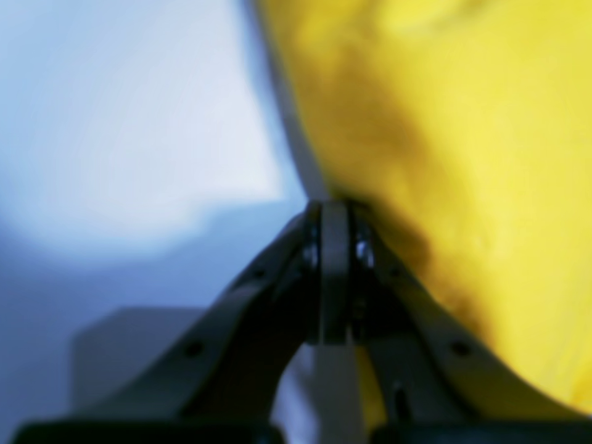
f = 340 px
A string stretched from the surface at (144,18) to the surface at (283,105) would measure 2.1 in.
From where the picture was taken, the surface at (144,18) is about 4.7 in away.
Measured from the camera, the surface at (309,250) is 3.7 in away.
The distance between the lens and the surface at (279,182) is 4.9 in.
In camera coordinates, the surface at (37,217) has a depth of 4.7 in.
